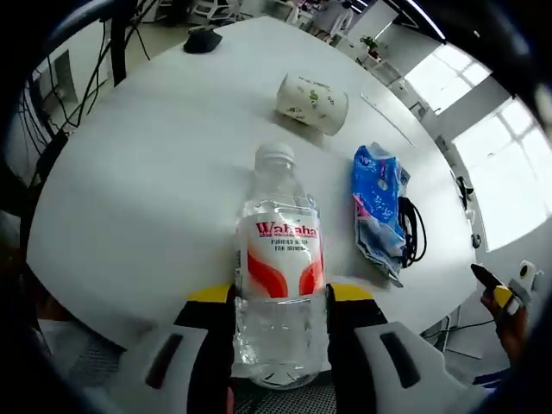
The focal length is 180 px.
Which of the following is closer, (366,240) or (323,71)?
(366,240)

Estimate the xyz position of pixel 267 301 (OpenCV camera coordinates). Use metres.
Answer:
(-0.007, 0.050, 0.085)

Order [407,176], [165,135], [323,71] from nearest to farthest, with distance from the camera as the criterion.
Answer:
[165,135] → [407,176] → [323,71]

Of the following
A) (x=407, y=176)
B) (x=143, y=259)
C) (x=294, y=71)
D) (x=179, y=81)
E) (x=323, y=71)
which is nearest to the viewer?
(x=143, y=259)

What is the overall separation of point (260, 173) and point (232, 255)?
0.07 metres

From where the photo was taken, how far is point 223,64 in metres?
0.22

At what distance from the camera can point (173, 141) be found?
14.4cm

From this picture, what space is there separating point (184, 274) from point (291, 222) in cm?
8.8

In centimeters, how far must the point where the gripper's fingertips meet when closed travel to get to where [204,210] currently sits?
7.6

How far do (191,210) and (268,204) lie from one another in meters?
0.07

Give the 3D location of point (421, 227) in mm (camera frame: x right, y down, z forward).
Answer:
(293, 46, 297)

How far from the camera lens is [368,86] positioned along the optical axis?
0.53 meters

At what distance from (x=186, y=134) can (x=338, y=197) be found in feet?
0.59

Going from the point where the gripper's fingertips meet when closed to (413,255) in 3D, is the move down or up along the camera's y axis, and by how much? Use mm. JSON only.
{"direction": "down", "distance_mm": 34}

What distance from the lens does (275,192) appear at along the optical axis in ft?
0.36

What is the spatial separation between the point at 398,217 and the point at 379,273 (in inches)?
3.11

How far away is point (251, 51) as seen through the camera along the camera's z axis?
273mm

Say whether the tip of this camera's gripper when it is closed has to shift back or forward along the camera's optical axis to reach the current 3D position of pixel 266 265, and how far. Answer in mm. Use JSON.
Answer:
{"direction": "back", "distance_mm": 32}

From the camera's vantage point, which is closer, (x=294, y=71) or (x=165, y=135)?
(x=165, y=135)

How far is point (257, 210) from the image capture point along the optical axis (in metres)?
0.10

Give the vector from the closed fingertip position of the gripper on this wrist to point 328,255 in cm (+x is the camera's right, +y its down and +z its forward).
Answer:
(4.9, -0.1, 4.7)

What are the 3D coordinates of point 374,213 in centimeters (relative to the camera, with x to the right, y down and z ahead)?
(10.7, 0.9, 18.9)

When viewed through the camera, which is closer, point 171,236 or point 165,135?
point 171,236

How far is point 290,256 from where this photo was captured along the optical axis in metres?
0.09

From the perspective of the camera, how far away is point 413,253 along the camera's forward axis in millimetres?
235

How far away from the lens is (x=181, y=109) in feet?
0.52

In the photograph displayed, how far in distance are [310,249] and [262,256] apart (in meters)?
0.03
